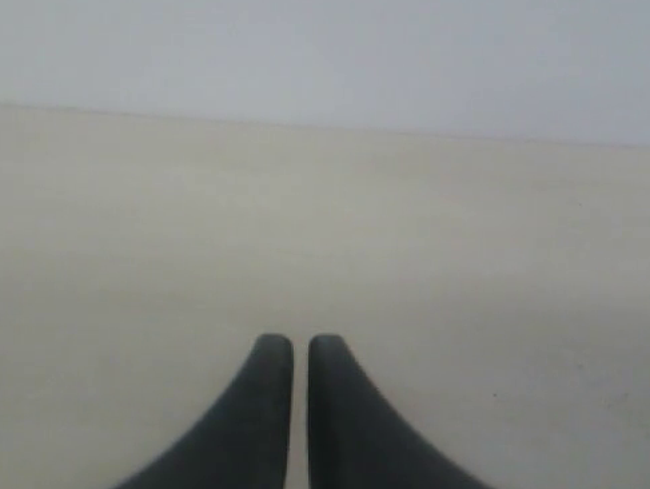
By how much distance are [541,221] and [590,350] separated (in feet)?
0.513

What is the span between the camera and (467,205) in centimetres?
57.0

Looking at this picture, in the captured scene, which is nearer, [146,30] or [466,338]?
[466,338]

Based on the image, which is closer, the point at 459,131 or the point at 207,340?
the point at 207,340

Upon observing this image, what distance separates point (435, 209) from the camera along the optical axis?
1.837 feet

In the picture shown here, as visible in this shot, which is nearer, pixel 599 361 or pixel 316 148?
pixel 599 361

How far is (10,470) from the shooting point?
1.055 ft

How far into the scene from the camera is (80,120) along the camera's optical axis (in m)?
0.656

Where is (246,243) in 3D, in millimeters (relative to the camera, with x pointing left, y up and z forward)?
(60, 1, 497)

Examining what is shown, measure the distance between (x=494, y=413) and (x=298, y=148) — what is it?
13.58 inches

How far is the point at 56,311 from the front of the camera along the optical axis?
1.370 ft

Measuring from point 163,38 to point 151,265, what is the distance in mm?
261

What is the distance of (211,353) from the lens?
0.398 metres

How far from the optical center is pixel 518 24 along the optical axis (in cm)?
60.3

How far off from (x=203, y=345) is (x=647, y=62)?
1.627 feet

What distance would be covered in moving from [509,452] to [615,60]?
42.8 centimetres

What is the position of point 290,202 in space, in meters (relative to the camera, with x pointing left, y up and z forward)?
(0.029, 0.035, 0.551)

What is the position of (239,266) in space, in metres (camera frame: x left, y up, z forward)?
(0.062, -0.016, 0.472)

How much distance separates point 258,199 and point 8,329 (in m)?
0.222

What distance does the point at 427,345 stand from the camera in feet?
1.372

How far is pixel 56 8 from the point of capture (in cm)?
60.0
